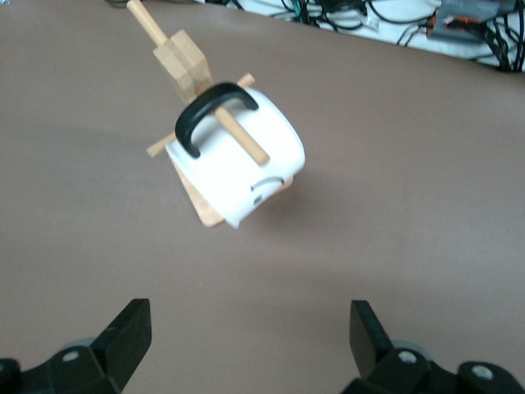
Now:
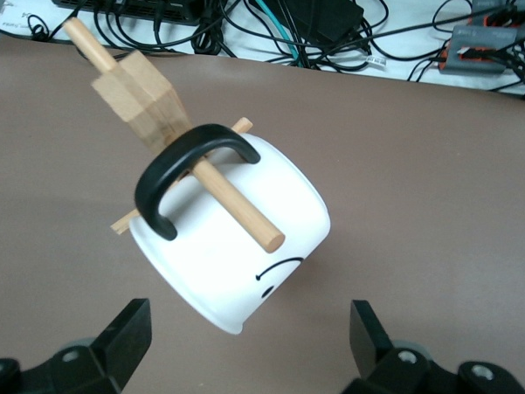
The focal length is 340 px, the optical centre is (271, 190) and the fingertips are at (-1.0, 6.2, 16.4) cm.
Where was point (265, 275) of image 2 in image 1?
[257, 189]
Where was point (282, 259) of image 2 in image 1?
[269, 176]
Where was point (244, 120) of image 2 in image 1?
[248, 76]
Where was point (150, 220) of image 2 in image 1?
[185, 144]
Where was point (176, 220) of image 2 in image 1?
[200, 145]
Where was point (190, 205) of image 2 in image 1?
[210, 136]
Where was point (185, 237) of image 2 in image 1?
[206, 156]
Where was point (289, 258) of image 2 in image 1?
[273, 177]
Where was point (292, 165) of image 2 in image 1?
[281, 115]
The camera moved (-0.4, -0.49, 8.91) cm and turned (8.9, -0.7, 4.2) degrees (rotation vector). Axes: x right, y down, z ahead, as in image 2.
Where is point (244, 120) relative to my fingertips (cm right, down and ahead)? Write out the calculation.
Match in image 1: (248, 76)
Lens distortion: small
With the camera's turn undone = (248, 76) rotated by (-8.9, 0.7, -4.2) degrees = (247, 134)
Disparity in y = 134 - 120 = 14 px
Pixels from centre = 134 - 190 = -56 px
Depth = (focal length · move down - pixels from centre · move ahead) / disparity = (340 · (-0.49) - (-56) · 8.91) / 14 = (-166.6 - (-498.96)) / 14 = 332.36 / 14 = 23.7 cm
Right of the camera = (x - centre x) · depth / focal length = (244 - 271) · 23.7 / 340 = -1.9 cm
Down from the camera = (y - centre y) · depth / focal length = (120 - 190) · 23.7 / 340 = -4.9 cm
Offset = (right, down, depth) - fingertips = (-1.9, -4.9, 23.7) - (-1.0, 6.2, 16.4) = (-0.9, -11.1, 7.3) cm
Between the fingers? no
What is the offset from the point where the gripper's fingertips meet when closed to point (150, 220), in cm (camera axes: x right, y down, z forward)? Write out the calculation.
Match in image 1: (185, 144)
Lens distortion: small
With the camera's turn undone = (185, 144) rotated by (-8.9, 0.7, -4.2) degrees = (189, 203)
Disparity in x = 189 - 150 = 39 px
Pixels from centre = 189 - 271 = -82 px
Depth = (focal length · move right - pixels from centre · move ahead) / disparity = (340 · (-0.4) - (-82) · 8.91) / 39 = (-136 - (-730.62)) / 39 = 594.62 / 39 = 15.2 cm
Right of the camera = (x - centre x) · depth / focal length = (150 - 271) · 15.2 / 340 = -5.4 cm
Down from the camera = (y - centre y) · depth / focal length = (220 - 190) · 15.2 / 340 = 1.3 cm
Offset = (right, down, depth) - fingertips = (-5.4, 1.3, 15.2) - (-1.0, 6.2, 16.4) = (-4.4, -4.9, -1.2) cm
Between the fingers? no
